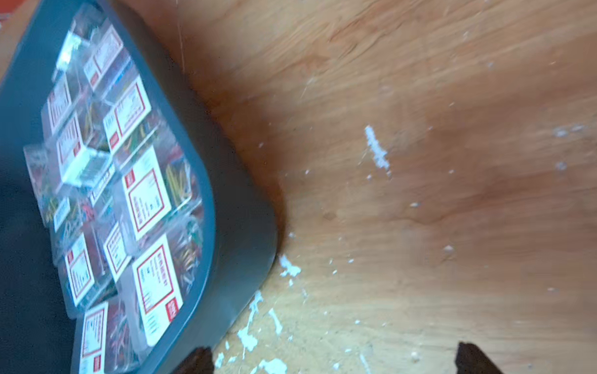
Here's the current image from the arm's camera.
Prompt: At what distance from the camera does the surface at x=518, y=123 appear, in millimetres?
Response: 150 mm

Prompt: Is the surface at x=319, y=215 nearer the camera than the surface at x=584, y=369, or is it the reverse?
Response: the surface at x=584, y=369

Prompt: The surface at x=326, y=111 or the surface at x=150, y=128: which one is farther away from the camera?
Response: the surface at x=150, y=128

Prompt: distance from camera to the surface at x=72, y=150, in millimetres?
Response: 327 mm

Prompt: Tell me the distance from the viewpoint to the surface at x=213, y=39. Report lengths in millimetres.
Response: 295 mm

